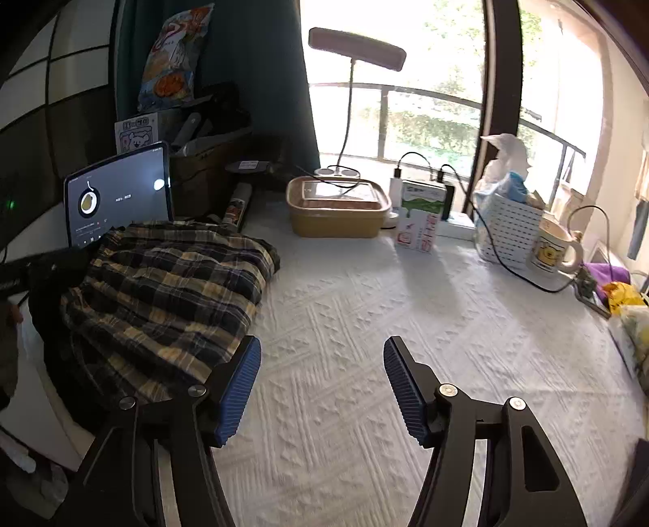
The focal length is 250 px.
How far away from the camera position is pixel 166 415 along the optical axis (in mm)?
60

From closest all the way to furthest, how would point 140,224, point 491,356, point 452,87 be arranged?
point 491,356 → point 140,224 → point 452,87

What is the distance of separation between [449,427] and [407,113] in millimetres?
1919

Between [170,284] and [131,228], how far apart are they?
0.441 ft

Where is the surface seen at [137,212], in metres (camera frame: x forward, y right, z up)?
(0.315, -0.307, 0.103)

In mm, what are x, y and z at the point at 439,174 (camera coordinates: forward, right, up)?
(367, 198, 171)

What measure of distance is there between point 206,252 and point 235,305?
7.8 cm

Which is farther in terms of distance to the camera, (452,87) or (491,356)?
(452,87)

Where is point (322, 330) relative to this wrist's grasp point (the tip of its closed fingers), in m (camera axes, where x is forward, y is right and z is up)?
(0.121, -0.002, -0.021)

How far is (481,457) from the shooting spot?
0.461ft

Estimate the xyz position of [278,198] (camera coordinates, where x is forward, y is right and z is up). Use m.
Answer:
(0.475, -0.091, 0.153)

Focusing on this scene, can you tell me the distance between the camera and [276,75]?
1.009ft

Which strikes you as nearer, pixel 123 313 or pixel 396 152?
pixel 123 313

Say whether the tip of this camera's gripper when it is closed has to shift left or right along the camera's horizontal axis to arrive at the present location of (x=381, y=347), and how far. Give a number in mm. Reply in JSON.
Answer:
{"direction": "right", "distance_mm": 57}

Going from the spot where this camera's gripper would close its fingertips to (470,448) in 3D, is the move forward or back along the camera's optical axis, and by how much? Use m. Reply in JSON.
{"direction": "back", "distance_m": 0.084}

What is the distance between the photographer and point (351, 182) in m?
0.392

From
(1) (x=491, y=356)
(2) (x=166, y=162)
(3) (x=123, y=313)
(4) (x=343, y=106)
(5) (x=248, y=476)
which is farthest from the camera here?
(4) (x=343, y=106)

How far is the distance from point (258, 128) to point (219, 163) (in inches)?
3.90

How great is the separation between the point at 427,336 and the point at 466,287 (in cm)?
11.7

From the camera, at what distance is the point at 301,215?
34.4 cm

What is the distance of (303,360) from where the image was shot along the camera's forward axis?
0.222 meters

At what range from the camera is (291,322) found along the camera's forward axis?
0.838ft

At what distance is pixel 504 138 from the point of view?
0.301 meters

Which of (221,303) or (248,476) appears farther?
(221,303)

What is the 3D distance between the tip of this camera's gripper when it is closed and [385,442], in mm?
117

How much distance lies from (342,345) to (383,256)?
0.161 meters

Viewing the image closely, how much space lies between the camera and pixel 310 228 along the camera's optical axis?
0.361 metres
